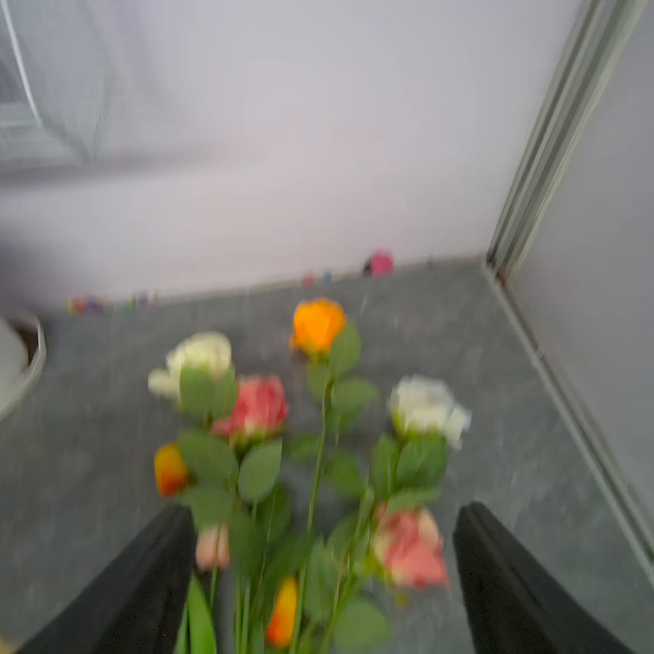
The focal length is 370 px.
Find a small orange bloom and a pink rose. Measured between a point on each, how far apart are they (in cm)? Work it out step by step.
Small orange bloom: at (171, 471), depth ~ 35.7 cm
Pink rose: at (407, 541), depth ~ 29.4 cm
Gap across the image ~ 21.7 cm
Depth gap = 35.7 - 29.4 = 6.3 cm
Distance = sqrt(gap across the image**2 + depth gap**2) = sqrt(21.7**2 + 6.3**2) = 22.6 cm
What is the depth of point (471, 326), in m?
0.478
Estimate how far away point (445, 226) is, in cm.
51.0
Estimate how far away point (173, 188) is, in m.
0.422
